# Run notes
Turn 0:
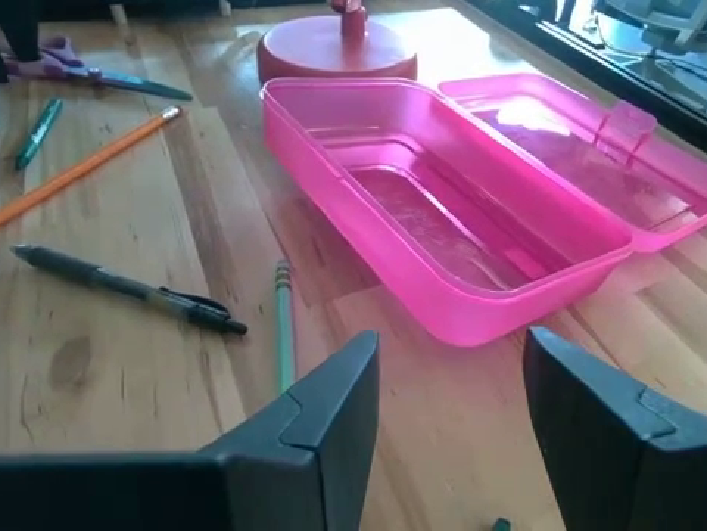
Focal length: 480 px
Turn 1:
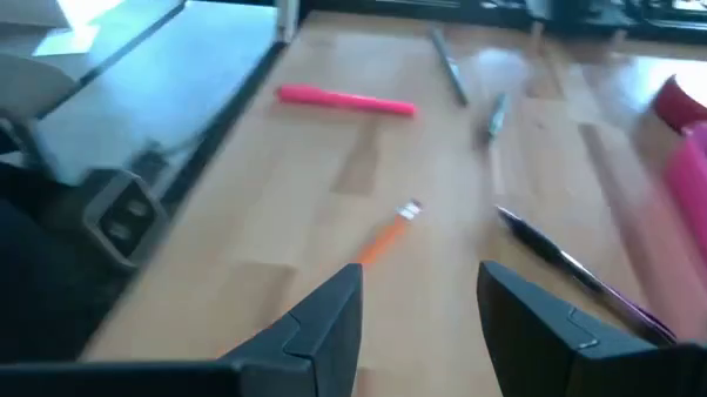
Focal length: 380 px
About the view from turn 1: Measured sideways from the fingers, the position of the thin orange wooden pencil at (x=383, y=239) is 0.011 metres left.
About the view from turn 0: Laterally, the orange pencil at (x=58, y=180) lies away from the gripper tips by 0.228 metres left.
